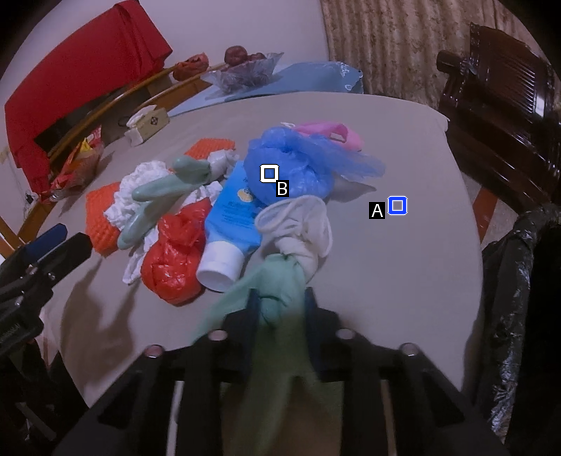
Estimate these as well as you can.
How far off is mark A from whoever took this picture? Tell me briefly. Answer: Estimated at 158 millimetres.
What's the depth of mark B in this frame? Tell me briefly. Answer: Approximately 147 millimetres.
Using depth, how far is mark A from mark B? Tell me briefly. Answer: Roughly 105 millimetres in a straight line.
